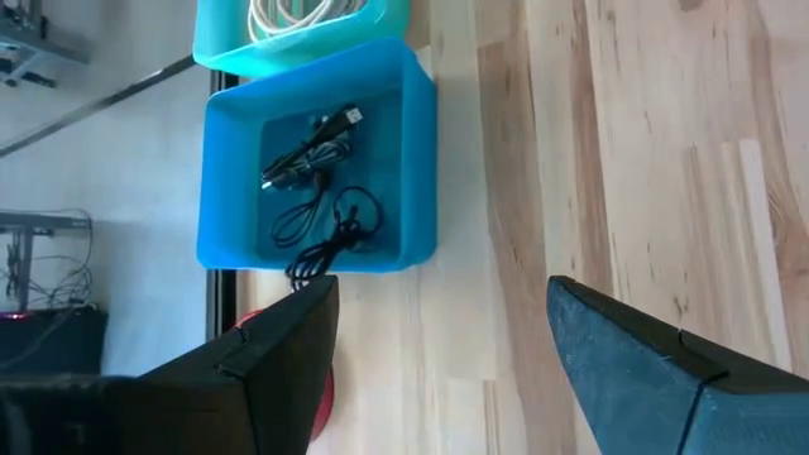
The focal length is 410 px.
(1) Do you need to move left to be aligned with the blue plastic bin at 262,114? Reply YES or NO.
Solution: YES.
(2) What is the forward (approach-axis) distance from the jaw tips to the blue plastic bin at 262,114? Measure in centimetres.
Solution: Around 39.1 centimetres.
